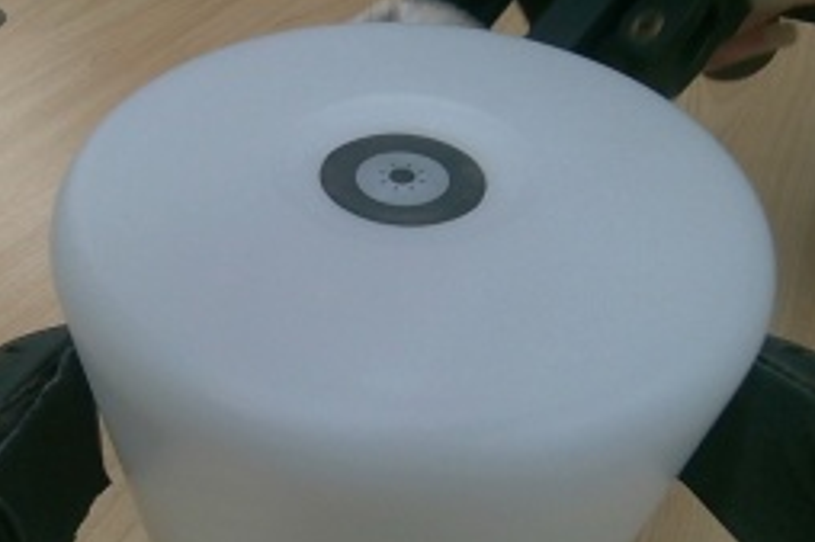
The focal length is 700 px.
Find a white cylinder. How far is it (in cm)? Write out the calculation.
Position in the image: (415, 245)
Edges: (85, 364), (749, 364)
Apparent span = 749 - 85 = 664 px
Real span ~ 5.9 cm
Depth = focal length * real span / apparent span = 700 * 5.9 / 664 = 6.2 cm
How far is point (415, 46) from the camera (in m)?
0.09
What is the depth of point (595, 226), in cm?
6.6
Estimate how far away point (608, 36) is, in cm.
13.1
